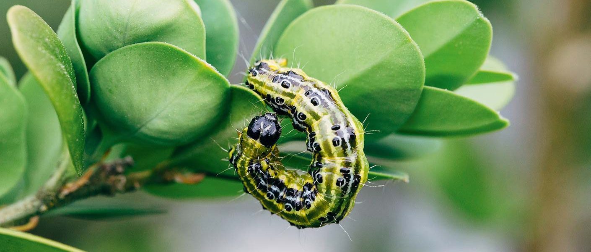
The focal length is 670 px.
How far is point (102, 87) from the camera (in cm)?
7.4
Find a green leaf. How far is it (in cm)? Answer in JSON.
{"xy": [50, 74], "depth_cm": 6.4}
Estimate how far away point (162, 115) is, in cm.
7.5
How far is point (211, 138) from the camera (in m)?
0.081
